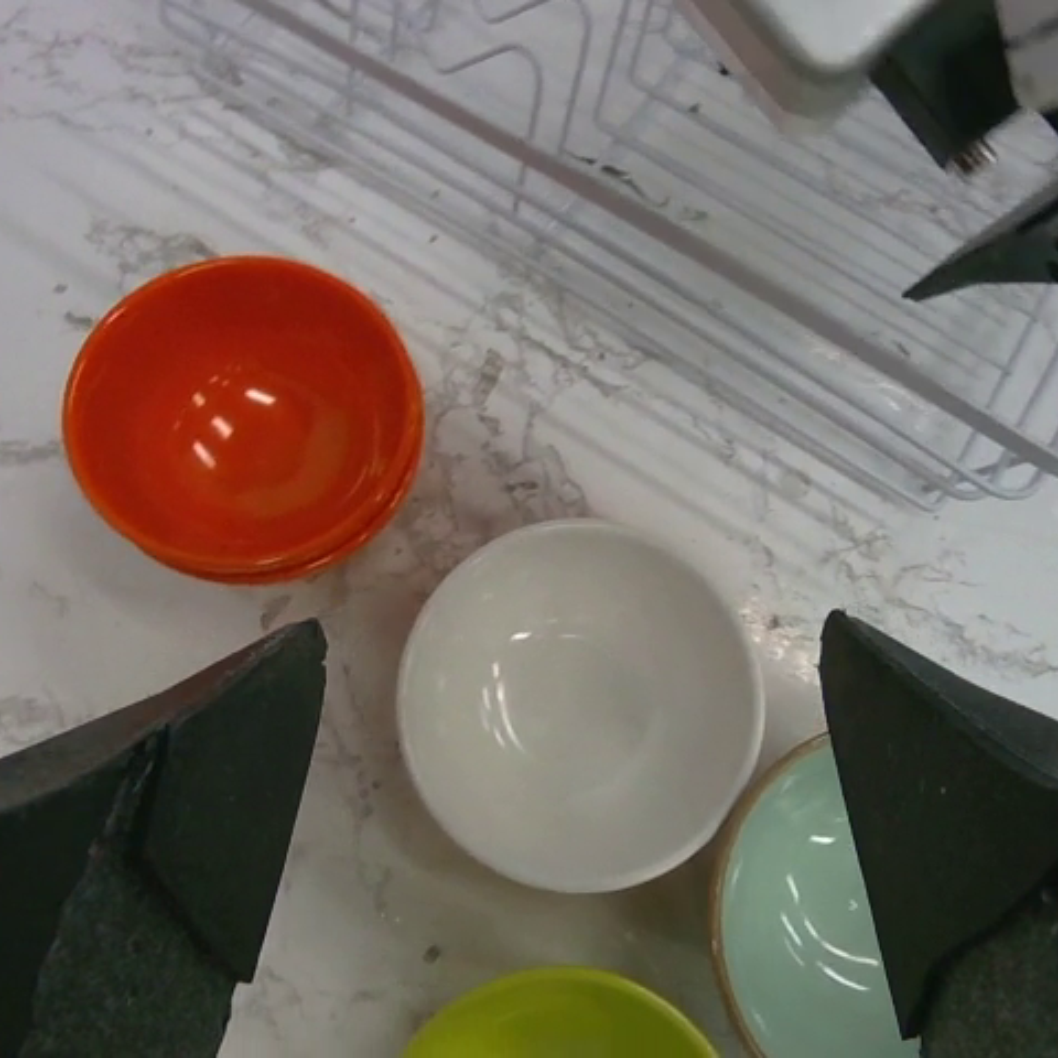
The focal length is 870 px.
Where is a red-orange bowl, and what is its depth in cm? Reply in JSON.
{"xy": [245, 402], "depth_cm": 31.5}
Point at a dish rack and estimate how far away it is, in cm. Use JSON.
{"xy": [569, 133], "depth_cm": 39.8}
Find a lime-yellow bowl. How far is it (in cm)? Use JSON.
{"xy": [554, 1012], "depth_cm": 26.4}
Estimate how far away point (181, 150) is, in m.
0.384
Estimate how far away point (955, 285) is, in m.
0.234
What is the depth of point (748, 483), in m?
0.356
